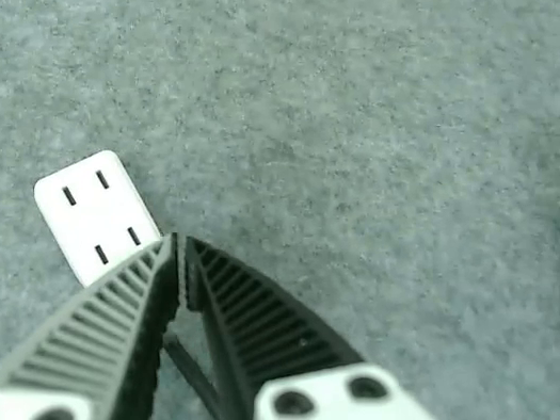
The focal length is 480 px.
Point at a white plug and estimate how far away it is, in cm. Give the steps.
Position in the image: (98, 220)
Edge pixels: (54, 237), (136, 192)
Apparent size = √((136 − 54)² + (237 − 192)²) = 94 px
Actual size ≈ 3.1 cm
Distance = focal length × actual size / apparent size = 480 × 3.1 / 94 = 15.8 cm
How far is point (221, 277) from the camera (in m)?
0.110
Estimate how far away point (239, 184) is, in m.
0.205
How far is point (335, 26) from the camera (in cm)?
26.5
